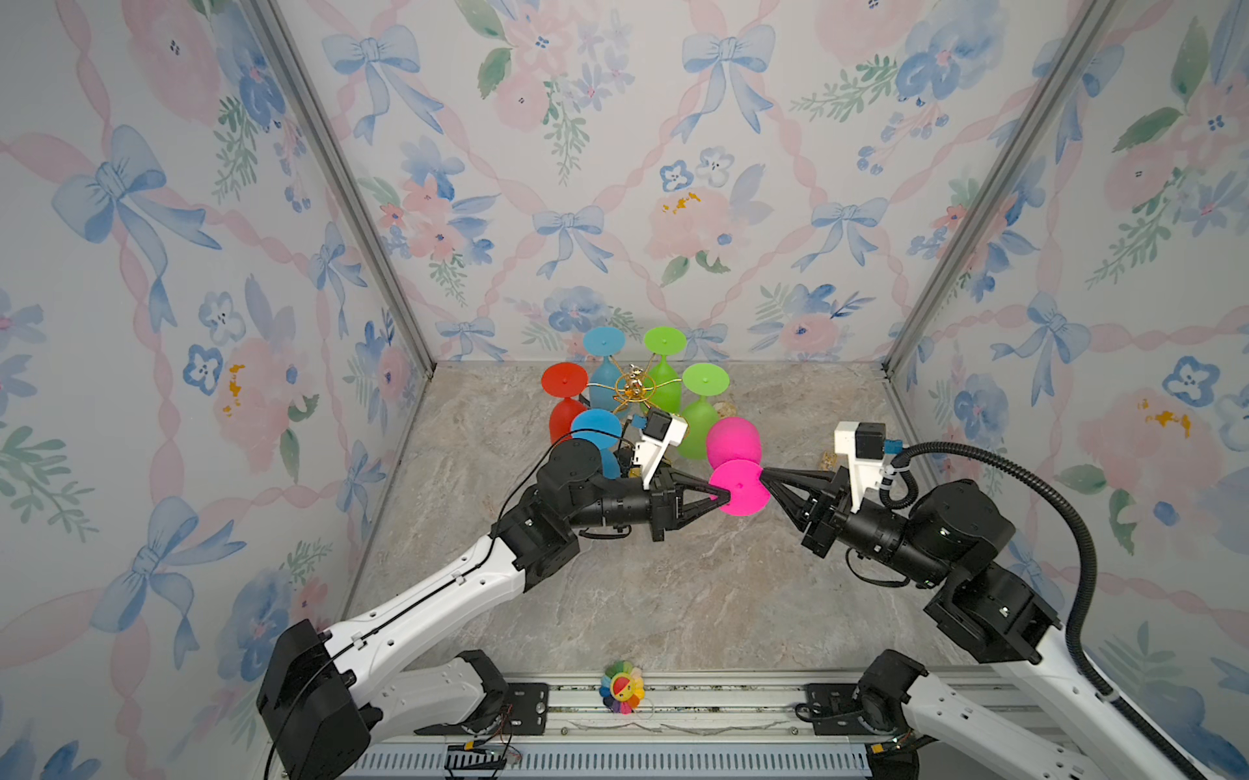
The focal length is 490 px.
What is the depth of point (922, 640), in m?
0.829
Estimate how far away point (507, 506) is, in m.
0.564
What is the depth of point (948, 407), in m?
1.064
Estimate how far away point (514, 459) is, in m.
1.060
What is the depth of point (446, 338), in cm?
120.8
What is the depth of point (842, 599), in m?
0.873
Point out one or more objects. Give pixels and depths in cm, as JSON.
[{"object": "rainbow flower toy", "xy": [622, 688], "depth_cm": 76.6}]
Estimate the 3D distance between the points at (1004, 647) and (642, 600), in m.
0.546
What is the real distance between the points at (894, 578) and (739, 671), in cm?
34.0
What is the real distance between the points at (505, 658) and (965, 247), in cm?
116.3
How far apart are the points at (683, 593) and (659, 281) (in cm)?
65.9
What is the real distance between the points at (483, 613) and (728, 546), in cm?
55.6
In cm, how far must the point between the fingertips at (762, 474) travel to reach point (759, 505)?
4.2
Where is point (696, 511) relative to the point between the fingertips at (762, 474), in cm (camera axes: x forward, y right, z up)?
1.5, -7.8, -4.7
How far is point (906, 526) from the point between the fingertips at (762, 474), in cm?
15.8
